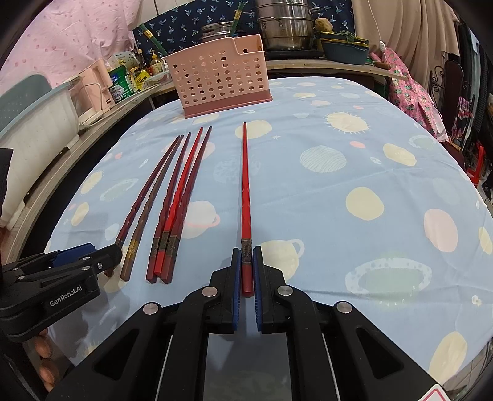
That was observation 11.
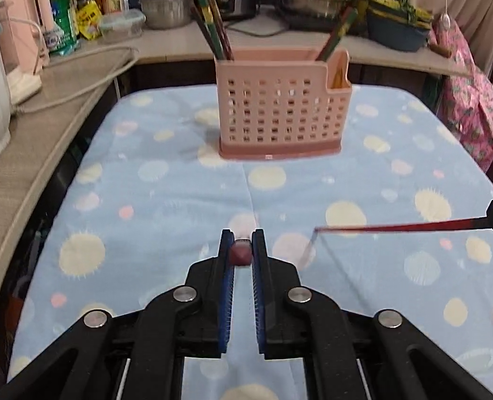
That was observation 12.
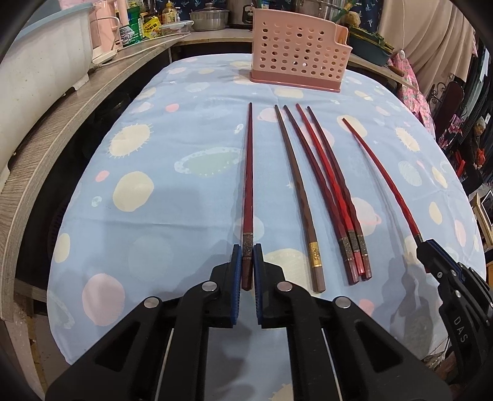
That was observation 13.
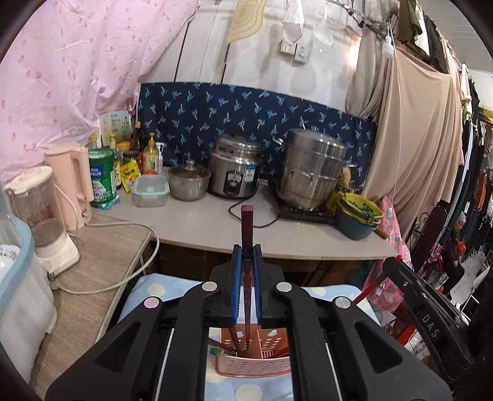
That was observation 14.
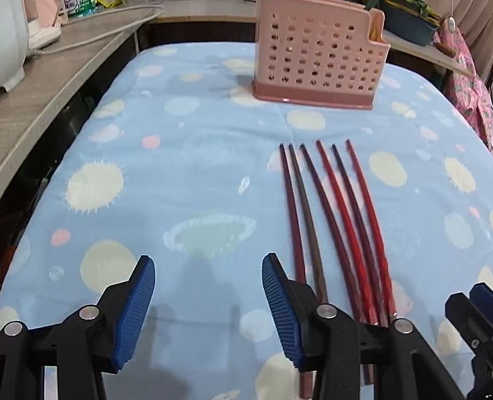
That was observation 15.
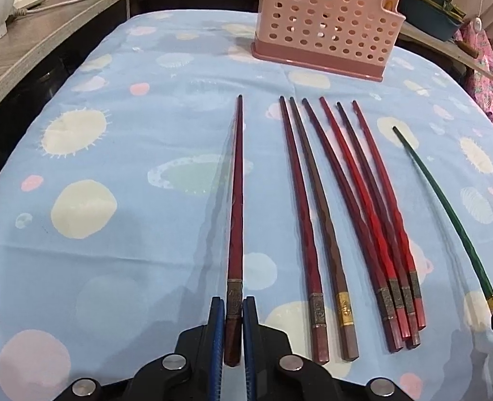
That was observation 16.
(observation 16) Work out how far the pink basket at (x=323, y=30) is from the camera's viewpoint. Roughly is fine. about 31 centimetres
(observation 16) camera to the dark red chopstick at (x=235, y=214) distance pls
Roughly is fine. about 18 centimetres
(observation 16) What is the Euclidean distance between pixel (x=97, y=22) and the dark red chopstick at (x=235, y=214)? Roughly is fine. about 53 centimetres
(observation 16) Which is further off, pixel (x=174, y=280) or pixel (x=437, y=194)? pixel (x=437, y=194)
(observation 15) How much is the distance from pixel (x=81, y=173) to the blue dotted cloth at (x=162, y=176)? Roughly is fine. about 9 centimetres
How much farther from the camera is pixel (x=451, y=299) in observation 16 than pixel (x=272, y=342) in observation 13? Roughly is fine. 6 centimetres
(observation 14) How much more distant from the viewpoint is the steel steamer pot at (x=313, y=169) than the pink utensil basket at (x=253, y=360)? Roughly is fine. about 51 centimetres
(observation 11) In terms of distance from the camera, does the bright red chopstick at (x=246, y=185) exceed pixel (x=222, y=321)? yes
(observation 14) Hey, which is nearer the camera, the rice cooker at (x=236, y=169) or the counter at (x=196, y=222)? the counter
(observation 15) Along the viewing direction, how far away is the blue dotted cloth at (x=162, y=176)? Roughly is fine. about 25 centimetres
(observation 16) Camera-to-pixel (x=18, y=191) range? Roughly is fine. about 18 centimetres
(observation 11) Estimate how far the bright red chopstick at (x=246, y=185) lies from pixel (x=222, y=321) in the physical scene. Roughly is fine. about 13 centimetres
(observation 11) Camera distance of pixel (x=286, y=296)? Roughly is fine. about 7 centimetres
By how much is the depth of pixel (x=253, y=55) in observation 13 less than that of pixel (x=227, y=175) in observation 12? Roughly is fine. 13 centimetres
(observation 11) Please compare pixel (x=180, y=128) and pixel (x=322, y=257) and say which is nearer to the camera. pixel (x=322, y=257)
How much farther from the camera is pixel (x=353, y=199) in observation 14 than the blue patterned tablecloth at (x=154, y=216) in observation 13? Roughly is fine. 68 centimetres
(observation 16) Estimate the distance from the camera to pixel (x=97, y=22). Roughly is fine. about 45 centimetres
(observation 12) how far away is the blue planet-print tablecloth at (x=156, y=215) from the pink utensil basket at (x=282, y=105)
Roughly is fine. about 21 centimetres
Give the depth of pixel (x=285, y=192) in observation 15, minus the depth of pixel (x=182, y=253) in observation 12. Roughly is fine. -6 centimetres
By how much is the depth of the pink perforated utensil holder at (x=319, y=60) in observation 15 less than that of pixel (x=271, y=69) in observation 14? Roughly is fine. 62 centimetres
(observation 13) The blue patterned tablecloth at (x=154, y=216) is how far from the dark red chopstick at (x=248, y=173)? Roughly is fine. about 9 centimetres
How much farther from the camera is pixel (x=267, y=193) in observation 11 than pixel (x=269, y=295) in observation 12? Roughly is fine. 9 centimetres
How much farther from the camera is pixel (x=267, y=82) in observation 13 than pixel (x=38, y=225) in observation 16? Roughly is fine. 13 centimetres
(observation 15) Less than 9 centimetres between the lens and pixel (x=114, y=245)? no
